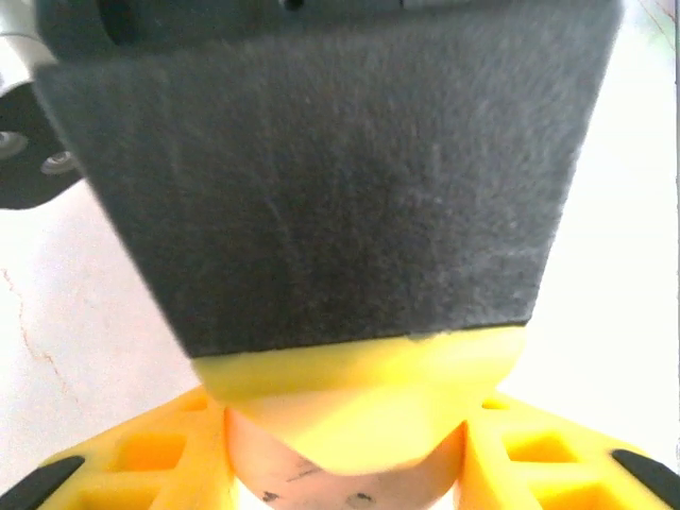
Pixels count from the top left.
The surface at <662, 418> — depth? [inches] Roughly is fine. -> 9 inches
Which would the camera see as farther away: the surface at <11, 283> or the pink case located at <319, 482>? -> The surface at <11, 283>
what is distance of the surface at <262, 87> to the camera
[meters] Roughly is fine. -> 0.04 meters
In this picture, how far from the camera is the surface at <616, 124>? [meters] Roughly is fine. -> 0.28 meters
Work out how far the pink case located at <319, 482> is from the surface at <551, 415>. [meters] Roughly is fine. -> 0.04 meters
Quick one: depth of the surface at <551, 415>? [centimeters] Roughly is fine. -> 7 centimeters
